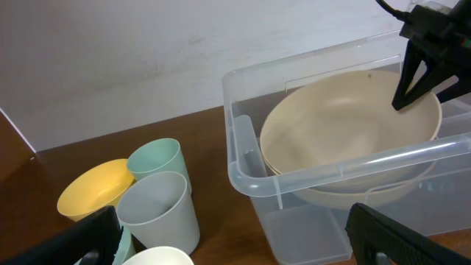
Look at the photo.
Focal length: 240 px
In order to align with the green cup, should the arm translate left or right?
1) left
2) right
1
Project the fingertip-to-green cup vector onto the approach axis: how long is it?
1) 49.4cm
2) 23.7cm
2
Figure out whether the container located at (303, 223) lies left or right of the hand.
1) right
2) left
1
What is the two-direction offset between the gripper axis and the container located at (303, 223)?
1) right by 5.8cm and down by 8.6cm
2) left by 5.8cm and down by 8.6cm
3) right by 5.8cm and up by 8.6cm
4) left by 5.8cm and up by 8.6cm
1
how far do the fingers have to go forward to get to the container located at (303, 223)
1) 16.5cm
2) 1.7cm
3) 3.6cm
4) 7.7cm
4
